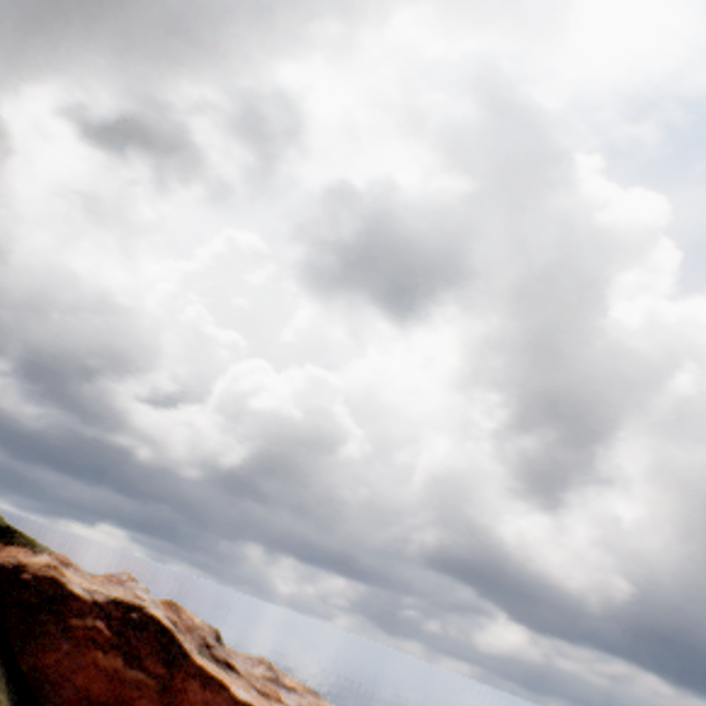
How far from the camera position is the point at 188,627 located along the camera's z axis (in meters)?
59.6

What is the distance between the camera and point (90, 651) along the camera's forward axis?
4137cm

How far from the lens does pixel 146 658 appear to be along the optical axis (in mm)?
42277

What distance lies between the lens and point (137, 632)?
42823 mm

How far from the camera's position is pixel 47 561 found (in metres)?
46.0

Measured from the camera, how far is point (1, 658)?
38614 mm

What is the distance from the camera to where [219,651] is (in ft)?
200

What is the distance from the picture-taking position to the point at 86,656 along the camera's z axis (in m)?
41.1
